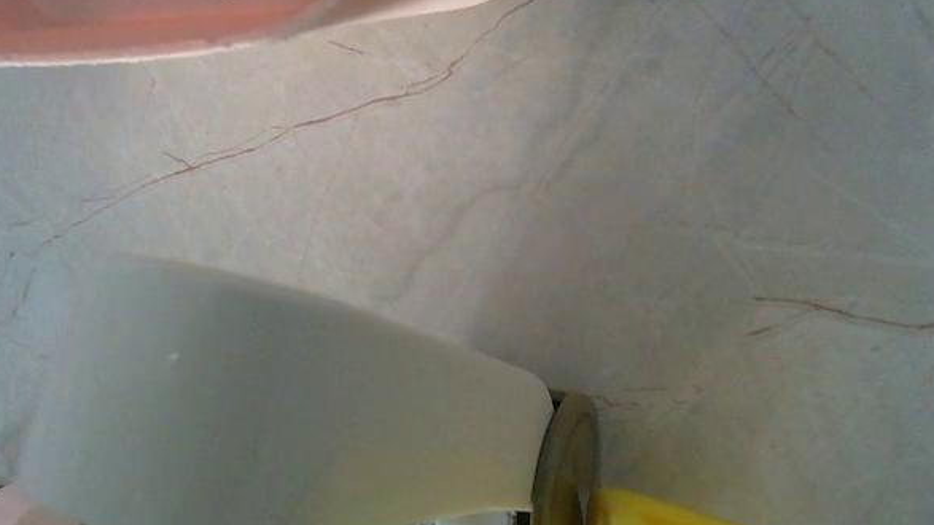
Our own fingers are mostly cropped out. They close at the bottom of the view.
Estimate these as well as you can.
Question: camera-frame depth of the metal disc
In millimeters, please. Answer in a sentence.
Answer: Relative to the camera, the metal disc sits at a depth of 83 mm.

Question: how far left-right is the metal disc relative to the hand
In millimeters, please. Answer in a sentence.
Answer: Measured left/right from the fingertips, the metal disc sits 15 mm to the right.

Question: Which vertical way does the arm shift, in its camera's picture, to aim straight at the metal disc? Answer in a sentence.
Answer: In the camera picture, the jaws need to travel toward the metal disc by going up.

